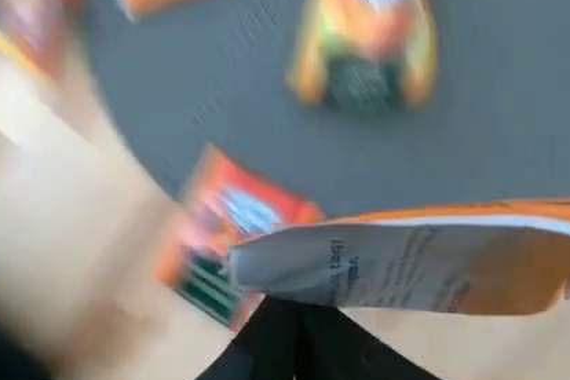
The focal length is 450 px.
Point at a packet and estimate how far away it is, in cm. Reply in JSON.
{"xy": [236, 207], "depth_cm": 23.5}
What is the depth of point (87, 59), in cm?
25.4
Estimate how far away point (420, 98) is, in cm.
21.6
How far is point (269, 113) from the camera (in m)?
0.233
